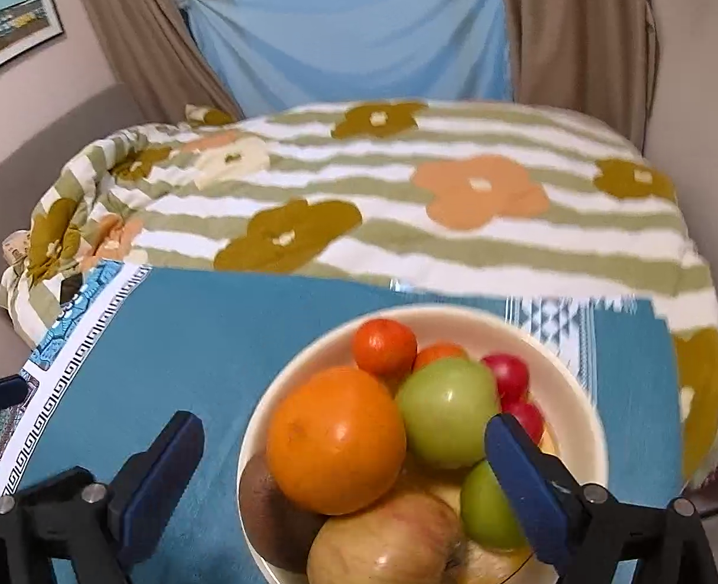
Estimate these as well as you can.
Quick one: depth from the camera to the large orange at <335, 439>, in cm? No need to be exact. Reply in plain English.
In this image, the depth of the large orange at <335, 439> is roughly 12 cm.
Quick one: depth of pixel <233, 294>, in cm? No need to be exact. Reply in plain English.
In this image, the depth of pixel <233, 294> is roughly 33 cm.
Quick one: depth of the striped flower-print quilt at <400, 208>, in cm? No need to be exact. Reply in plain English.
In this image, the depth of the striped flower-print quilt at <400, 208> is roughly 68 cm.
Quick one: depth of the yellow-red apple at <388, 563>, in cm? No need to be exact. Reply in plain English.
In this image, the depth of the yellow-red apple at <388, 563> is roughly 10 cm.
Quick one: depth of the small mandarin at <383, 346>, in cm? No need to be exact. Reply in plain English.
In this image, the depth of the small mandarin at <383, 346> is roughly 20 cm.
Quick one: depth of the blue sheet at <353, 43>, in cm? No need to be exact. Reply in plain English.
In this image, the depth of the blue sheet at <353, 43> is roughly 118 cm.
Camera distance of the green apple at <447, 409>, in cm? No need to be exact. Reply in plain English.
The green apple at <447, 409> appears at a camera distance of 15 cm.
